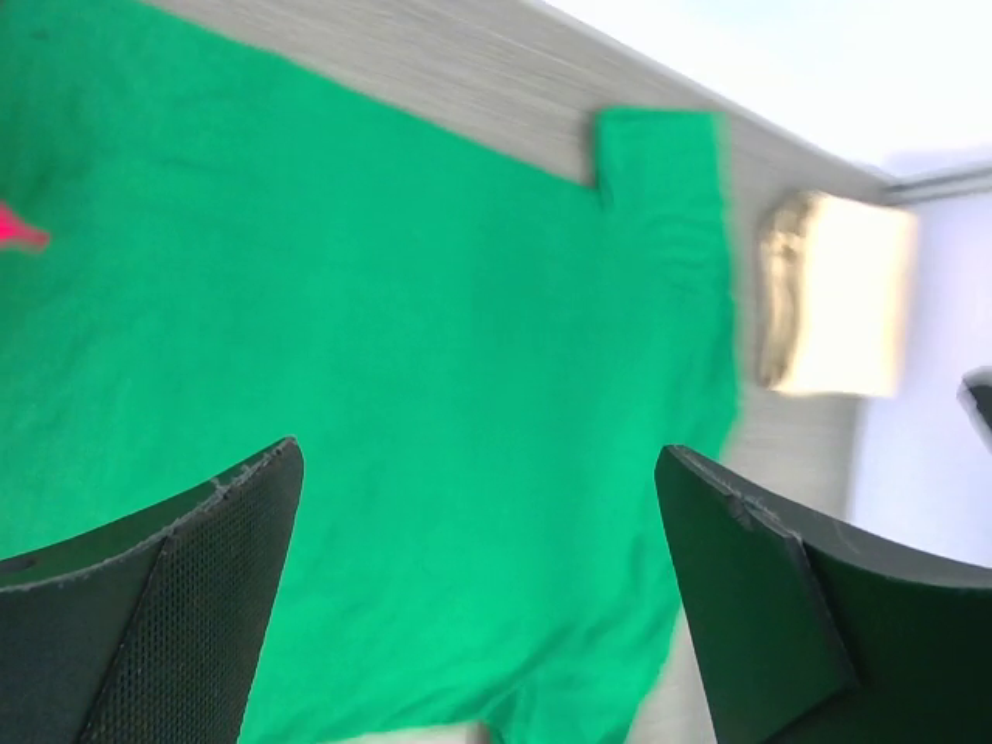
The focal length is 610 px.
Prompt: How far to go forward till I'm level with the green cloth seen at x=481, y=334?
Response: Approximately 24.0 cm

